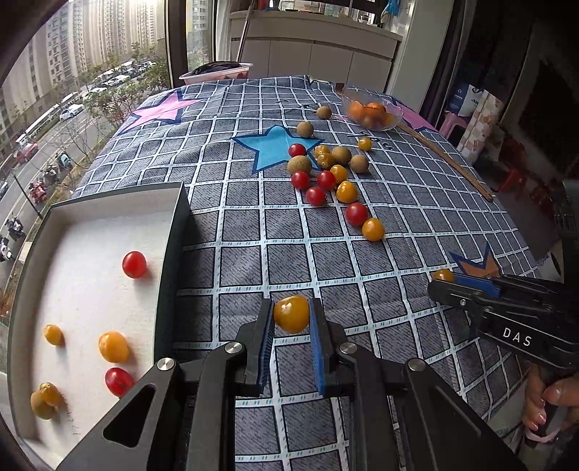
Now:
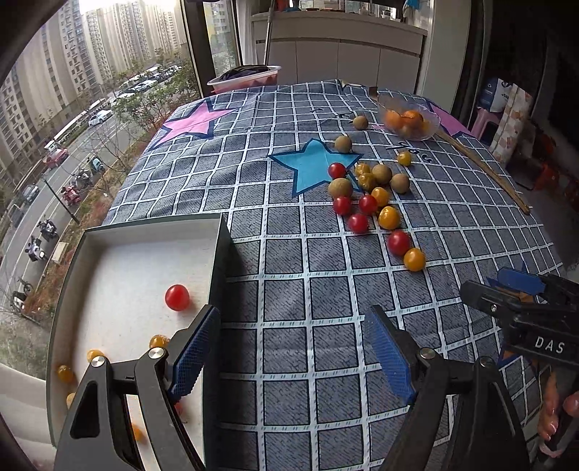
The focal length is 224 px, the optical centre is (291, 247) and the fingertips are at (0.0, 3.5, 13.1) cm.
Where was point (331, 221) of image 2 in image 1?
[289, 195]
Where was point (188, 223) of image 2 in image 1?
[149, 194]
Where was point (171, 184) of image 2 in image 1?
[136, 164]
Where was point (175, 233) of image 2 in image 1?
[136, 206]
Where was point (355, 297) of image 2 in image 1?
[313, 263]
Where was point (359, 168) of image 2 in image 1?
[318, 149]
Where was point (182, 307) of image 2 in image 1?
[139, 274]
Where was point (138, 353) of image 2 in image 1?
[93, 325]
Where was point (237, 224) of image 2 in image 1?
[198, 197]
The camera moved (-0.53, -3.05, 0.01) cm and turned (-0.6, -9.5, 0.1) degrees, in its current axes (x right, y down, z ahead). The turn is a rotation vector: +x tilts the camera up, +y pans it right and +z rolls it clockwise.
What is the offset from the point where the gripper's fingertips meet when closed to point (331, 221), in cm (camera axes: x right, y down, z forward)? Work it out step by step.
In image 1: (289, 195)
Lens distortion: small
Corrected for the turn = (289, 195) rotated by (0.6, 9.5, -0.1) degrees = (326, 192)
Disparity in y = 192 - 221 = -29 px
Pixels from centre = 192 - 247 = -55 px
Depth = (focal length * move down - pixels from centre * move ahead) / disparity = (224 * (-3.05) - (-55) * 0.01) / (-29) = (-683.2 - (-0.55)) / (-29) = -682.65 / (-29) = 23.5 cm
Right of the camera = (x - centre x) * depth / focal length = (331 - 291) * 23.5 / 224 = 4.2 cm
Down from the camera = (y - centre y) * depth / focal length = (221 - 247) * 23.5 / 224 = -2.7 cm
Offset = (right, down, depth) - fingertips = (4.2, -2.7, 23.5) - (0.0, 3.5, 13.1) = (4.2, -6.2, 10.4) cm
Would closing now pinch that exact spot? no
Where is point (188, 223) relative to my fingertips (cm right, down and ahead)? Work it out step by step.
In image 1: (149, 194)
Lens distortion: too large to triangulate
Depth ≈ 20.2 cm
Right of the camera ≈ -10.1 cm
Down from the camera ≈ -2.4 cm
Offset = (right, down, depth) - fingertips = (-10.1, -2.4, 20.2) - (0.0, 3.5, 13.1) = (-10.1, -5.9, 7.1) cm
Would closing now pinch that exact spot? no
